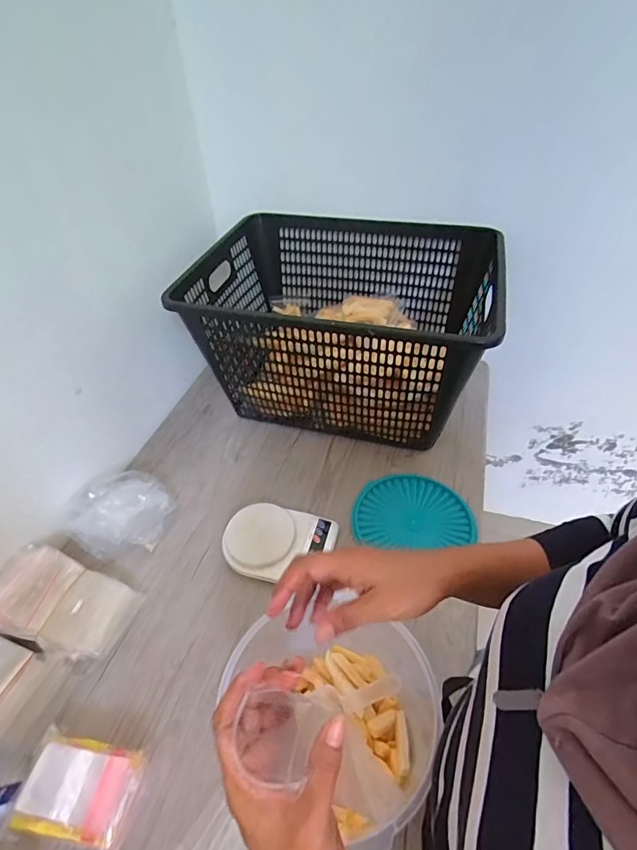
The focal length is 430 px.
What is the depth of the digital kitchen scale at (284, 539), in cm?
72.1
